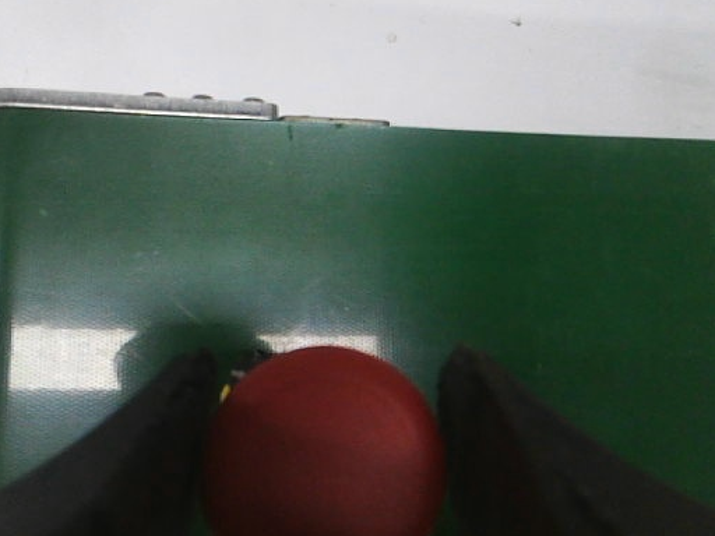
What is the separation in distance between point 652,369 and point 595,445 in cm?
12.6

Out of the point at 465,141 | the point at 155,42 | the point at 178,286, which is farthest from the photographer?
the point at 155,42

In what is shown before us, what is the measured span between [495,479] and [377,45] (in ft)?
0.70

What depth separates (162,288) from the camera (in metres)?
0.18

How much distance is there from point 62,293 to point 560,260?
5.48 inches

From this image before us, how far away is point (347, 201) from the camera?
0.19m

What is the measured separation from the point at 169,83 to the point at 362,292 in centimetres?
12.6

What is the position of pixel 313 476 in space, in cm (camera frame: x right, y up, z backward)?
(-0.7, -3.3, -10.9)

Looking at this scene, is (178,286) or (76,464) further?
(178,286)

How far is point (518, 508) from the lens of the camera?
92mm

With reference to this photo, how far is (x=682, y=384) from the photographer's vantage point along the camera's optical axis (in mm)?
205

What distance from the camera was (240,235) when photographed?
0.19 meters

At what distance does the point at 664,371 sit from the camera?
20.5 cm

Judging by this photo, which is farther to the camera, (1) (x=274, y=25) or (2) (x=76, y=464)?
(1) (x=274, y=25)

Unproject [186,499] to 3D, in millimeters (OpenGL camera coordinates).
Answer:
(-27, -36, -109)

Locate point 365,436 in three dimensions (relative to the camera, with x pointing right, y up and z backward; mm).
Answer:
(1, -27, -111)

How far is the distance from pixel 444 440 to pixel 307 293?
0.250 feet

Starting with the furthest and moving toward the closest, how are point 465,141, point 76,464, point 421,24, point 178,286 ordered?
point 421,24 → point 465,141 → point 178,286 → point 76,464

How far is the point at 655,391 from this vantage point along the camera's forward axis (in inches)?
8.02

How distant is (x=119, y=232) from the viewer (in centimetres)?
18.1

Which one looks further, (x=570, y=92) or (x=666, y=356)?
(x=570, y=92)

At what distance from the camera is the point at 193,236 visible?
18.5 centimetres

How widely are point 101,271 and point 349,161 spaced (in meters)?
0.07
